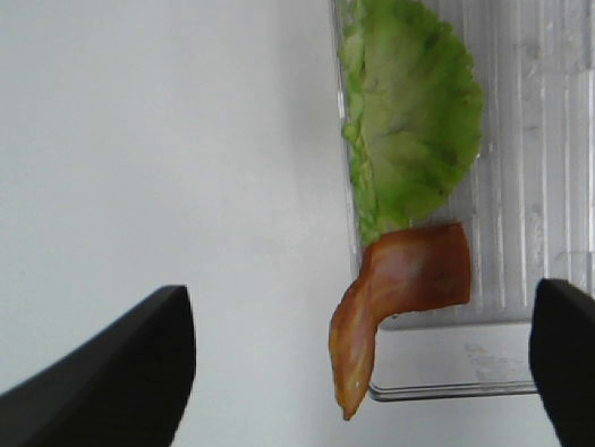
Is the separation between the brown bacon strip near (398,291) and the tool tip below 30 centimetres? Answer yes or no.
Yes.
